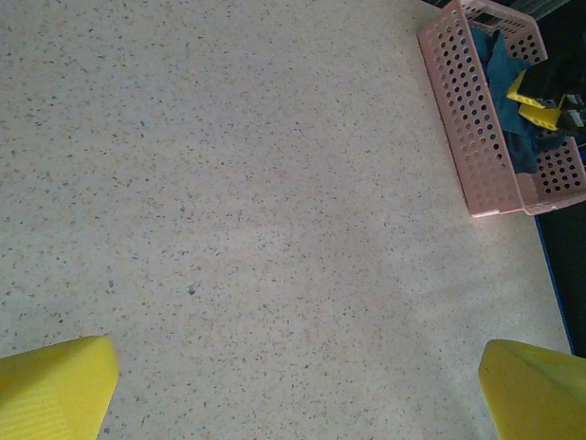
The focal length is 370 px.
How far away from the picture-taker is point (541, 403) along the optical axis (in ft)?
0.235

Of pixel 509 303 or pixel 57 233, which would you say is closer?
pixel 57 233

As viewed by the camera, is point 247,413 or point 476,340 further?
point 476,340

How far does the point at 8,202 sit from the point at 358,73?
0.420 meters

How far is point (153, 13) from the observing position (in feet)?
1.163

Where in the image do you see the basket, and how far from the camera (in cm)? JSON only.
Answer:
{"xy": [457, 137], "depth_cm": 56.0}

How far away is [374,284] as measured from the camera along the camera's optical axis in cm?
42.9

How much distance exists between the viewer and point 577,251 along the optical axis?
0.650m

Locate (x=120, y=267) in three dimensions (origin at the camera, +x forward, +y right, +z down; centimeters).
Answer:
(29.2, -13.7, 3.8)

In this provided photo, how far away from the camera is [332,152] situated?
0.440m

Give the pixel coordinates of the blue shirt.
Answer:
(503,100)

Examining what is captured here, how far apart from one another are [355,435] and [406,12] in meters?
0.611

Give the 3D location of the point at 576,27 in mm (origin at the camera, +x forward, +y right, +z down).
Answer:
(637, 492, -334)

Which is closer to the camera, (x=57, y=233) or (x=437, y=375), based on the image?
(x=57, y=233)

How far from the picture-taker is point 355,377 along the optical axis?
38.7 cm

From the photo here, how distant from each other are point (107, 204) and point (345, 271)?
248mm

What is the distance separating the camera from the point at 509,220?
2.049 feet

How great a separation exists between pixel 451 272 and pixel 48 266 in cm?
47.0

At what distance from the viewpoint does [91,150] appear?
0.299 meters
